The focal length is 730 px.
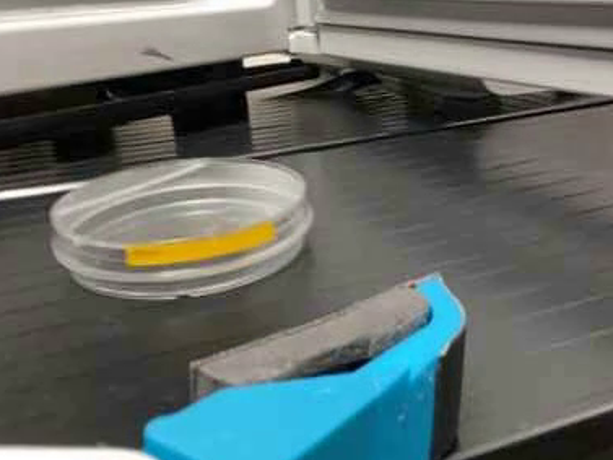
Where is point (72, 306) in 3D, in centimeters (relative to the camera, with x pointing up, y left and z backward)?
(-2.4, 7.5, -24.1)

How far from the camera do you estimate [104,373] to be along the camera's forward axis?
200 millimetres

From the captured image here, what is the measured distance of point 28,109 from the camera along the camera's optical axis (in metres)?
0.402

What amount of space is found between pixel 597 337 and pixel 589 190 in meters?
0.127

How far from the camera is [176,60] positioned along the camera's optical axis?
458 millimetres

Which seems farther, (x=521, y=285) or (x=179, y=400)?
(x=521, y=285)

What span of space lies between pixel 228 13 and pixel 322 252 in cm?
26.5

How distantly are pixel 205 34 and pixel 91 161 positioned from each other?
0.118 m

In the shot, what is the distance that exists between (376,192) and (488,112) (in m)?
0.167

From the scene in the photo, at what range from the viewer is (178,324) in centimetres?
22.3

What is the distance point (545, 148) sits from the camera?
0.374 meters

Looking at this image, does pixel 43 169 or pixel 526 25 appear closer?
pixel 526 25

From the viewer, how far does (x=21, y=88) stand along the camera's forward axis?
0.394 meters

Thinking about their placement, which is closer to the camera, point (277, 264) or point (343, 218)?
point (277, 264)

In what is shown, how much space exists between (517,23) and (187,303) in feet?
0.679

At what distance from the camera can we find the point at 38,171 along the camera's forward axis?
0.398 metres

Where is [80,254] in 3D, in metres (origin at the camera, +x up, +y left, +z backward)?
(-0.008, 0.073, -0.244)

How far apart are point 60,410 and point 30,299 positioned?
73 millimetres

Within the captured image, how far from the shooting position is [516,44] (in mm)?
343

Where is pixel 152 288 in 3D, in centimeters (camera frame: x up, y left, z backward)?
(-1.9, 4.9, -23.8)

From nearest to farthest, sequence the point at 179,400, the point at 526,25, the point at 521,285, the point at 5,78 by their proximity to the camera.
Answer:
the point at 179,400 < the point at 521,285 < the point at 526,25 < the point at 5,78

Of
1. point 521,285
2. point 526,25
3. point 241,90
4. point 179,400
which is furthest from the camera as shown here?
point 241,90

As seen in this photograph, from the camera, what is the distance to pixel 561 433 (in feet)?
0.537
